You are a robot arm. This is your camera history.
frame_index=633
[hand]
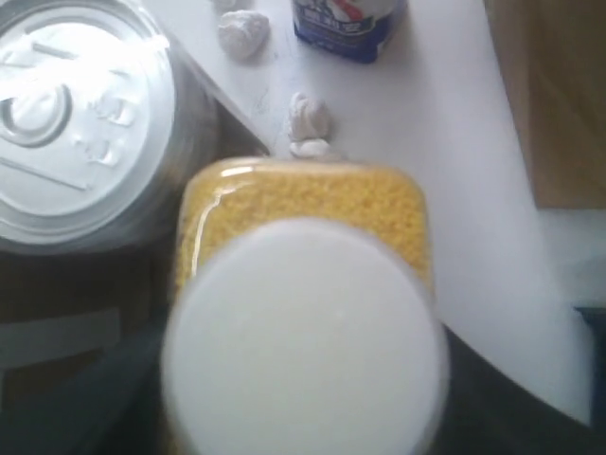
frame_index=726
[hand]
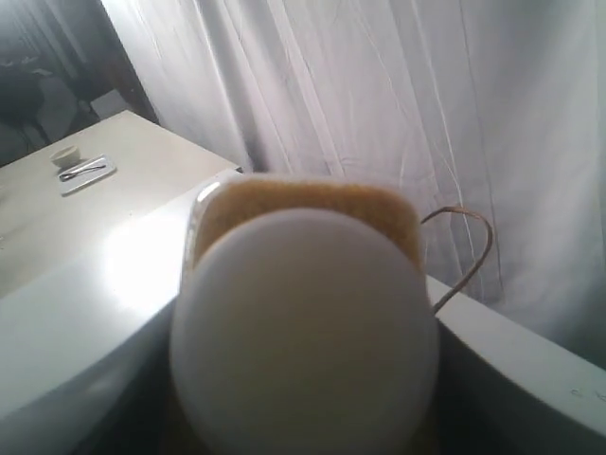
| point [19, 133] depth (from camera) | 97 in |
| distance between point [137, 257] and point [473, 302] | 27 in |
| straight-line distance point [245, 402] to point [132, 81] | 98 in |
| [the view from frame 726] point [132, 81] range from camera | 92 in |
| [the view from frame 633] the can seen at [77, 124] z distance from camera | 5 in |
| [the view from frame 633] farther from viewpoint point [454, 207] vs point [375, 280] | point [454, 207] |
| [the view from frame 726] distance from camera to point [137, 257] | 40 in |
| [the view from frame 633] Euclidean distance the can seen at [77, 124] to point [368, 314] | 4 in |
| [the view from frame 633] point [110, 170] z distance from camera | 5 in |
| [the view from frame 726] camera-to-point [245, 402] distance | 3 in |
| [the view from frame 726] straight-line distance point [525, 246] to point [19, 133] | 102 in |
